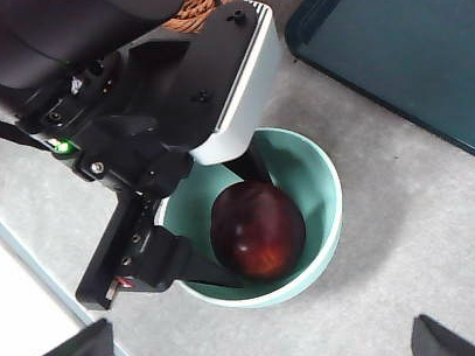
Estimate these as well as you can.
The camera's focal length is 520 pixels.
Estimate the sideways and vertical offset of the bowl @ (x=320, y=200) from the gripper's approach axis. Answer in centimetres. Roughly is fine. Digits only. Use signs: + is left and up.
-4, -5
